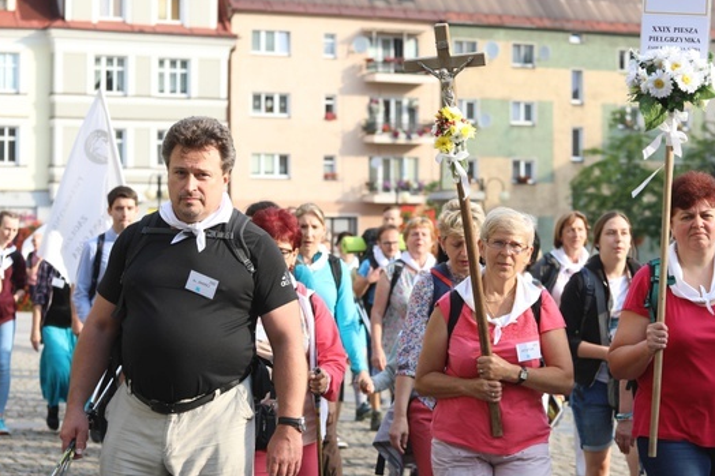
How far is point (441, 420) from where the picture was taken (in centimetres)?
723

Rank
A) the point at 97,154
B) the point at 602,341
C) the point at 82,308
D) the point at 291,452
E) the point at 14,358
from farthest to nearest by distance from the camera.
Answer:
the point at 14,358 > the point at 97,154 > the point at 82,308 > the point at 602,341 > the point at 291,452

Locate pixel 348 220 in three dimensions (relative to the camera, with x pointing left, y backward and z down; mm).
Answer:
(365, -72247, -729)

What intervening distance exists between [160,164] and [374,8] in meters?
11.0

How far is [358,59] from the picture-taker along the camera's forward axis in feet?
236

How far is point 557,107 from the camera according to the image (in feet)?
248

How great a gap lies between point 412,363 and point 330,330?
0.45 metres

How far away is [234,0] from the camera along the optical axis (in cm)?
6952

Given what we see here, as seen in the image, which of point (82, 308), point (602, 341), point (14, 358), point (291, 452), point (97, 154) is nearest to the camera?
point (291, 452)

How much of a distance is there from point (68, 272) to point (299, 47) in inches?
2204

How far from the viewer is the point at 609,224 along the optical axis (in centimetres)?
1023

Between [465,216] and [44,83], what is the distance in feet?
209

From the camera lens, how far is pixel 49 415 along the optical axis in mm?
16011

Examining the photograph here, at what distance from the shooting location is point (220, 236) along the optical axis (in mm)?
6183

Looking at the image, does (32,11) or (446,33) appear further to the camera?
(32,11)

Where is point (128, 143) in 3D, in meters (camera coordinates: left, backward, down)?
(9.05, -69.51, -3.73)

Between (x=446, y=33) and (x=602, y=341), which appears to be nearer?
(x=446, y=33)

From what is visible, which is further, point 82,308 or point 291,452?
point 82,308

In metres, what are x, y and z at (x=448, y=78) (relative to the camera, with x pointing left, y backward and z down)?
(-0.37, -7.21, -0.65)

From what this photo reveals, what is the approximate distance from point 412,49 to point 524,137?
6.34 meters

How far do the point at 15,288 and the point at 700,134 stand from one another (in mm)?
61347

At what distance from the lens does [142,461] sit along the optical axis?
606 cm

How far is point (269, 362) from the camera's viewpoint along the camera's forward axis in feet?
24.6
